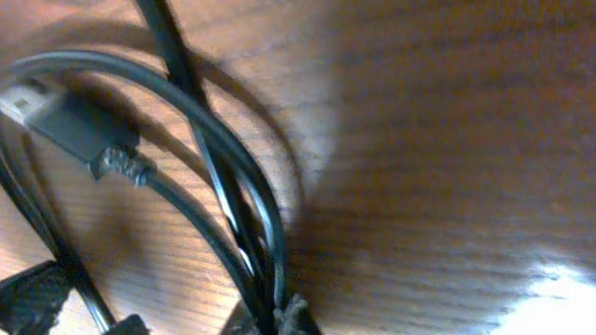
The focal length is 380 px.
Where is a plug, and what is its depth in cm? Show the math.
Location: (37, 102)
Opposite edges: (51, 141), (82, 97)
Apparent span = √((82 - 51)² + (141 - 97)²) = 54 px
Real span ≈ 1.3 cm
Depth = focal length · real span / apparent span = 380 · 1.3 / 54 = 9.1 cm
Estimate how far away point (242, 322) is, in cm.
8.0
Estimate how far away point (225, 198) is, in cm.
8.3
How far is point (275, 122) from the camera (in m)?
0.070
